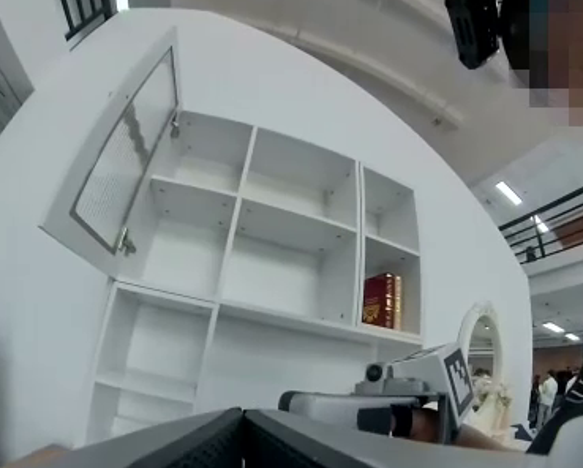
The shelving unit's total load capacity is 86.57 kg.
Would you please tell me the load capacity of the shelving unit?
The shelving unit's total load capacity is 86.57 kg.
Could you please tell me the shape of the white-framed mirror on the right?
The mirror has an oval or arched shape with rounded edges.
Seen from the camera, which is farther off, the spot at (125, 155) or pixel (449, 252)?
Pixel (449, 252), I'd say.
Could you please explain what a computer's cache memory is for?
Cache memory keeps frequently used data close to the processor so it can be accessed faster.
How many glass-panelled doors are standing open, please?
Just one.
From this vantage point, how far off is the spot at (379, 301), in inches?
Looks like 33.9 inches.
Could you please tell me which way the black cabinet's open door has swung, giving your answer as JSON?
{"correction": "The cabinet is white, not black.", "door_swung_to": "left"}
